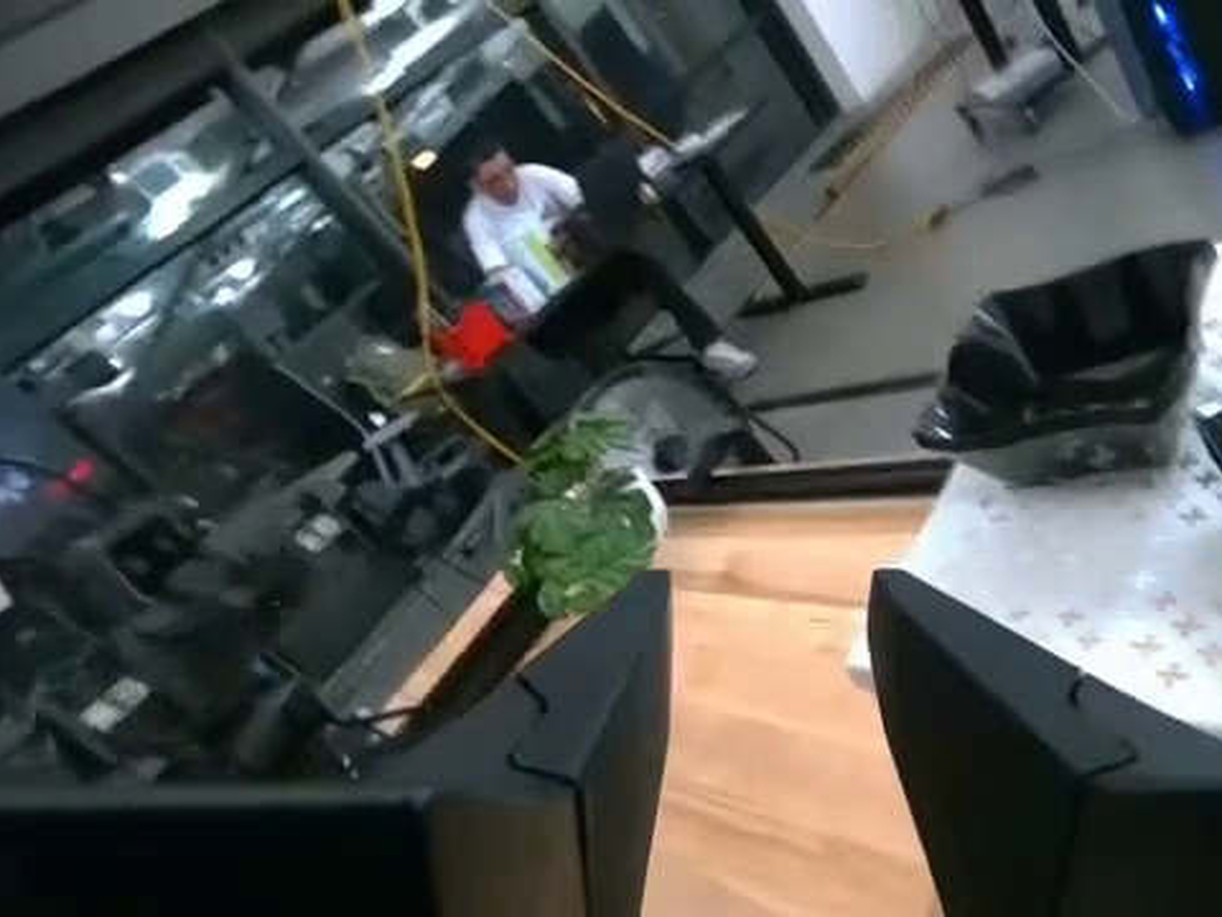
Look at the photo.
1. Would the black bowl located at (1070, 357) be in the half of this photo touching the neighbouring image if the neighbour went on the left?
no
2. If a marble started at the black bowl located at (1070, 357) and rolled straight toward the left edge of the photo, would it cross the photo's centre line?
yes
